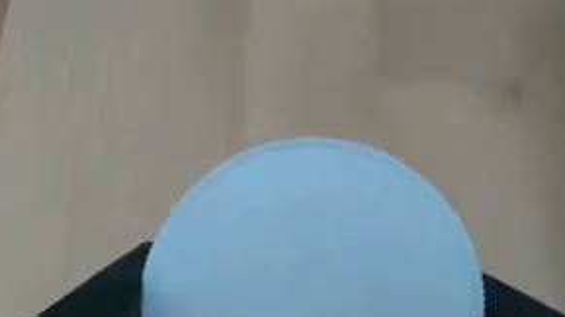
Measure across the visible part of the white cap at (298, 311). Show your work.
Actual size ≈ 4.3 cm
Edge pixels: (141, 311), (483, 311)
Apparent size = 483 - 141 = 342 px
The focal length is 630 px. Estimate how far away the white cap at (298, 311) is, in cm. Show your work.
Distance = focal length * actual size / apparent size = 630 * 4.3 / 342 = 7.9 cm
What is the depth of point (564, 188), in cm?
20.0
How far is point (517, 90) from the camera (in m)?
0.21
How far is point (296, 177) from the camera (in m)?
0.09
